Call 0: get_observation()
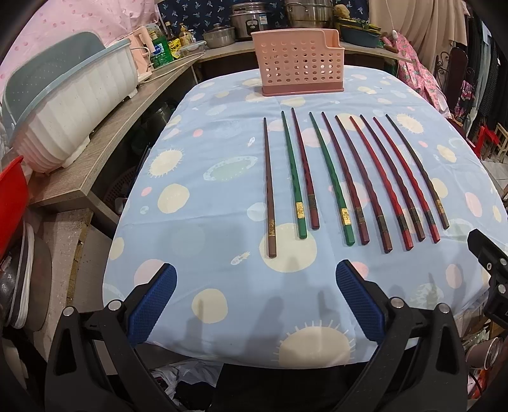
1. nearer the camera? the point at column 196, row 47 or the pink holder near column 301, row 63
The pink holder near column 301, row 63
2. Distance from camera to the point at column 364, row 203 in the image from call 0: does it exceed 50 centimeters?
No
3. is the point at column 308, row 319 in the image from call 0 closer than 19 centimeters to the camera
Yes
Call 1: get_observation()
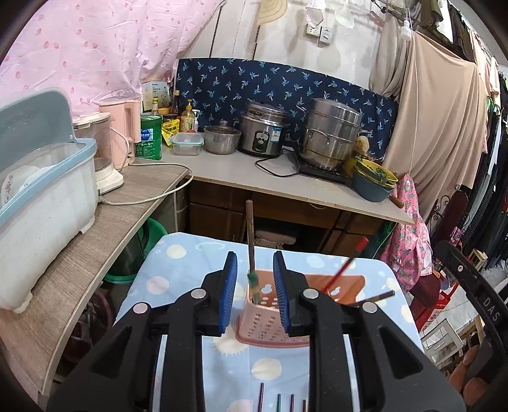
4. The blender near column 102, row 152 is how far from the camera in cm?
47 centimeters
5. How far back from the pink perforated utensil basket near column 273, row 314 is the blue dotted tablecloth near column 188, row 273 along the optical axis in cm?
17 centimeters
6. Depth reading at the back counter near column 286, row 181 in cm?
79 centimeters
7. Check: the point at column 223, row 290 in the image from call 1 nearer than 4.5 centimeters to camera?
No
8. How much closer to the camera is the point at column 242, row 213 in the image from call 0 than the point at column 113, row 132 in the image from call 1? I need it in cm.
26 centimeters
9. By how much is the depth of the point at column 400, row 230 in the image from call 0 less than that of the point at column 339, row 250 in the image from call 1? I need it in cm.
83 centimeters
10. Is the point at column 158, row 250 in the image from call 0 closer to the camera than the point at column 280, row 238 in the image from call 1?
Yes
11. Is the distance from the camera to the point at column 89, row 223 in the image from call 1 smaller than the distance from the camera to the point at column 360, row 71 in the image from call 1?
Yes
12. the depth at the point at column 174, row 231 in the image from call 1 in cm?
80 centimeters
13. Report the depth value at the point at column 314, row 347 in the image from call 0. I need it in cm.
12 centimeters
